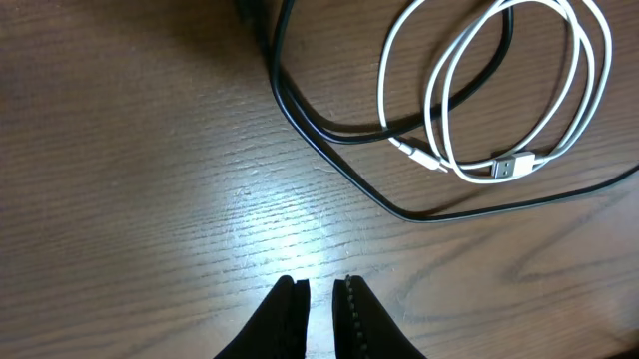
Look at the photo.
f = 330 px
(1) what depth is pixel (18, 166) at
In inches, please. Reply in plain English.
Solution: Measured from the camera, pixel (18, 166) is 5.9 in away.
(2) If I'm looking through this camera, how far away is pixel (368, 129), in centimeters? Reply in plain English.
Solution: The range from the camera to pixel (368, 129) is 17.9 cm.
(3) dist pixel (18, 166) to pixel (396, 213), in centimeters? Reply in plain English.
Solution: Pixel (18, 166) and pixel (396, 213) sit about 19.7 cm from each other.
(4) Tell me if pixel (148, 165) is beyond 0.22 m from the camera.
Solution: No.
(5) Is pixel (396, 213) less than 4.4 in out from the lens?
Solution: No.
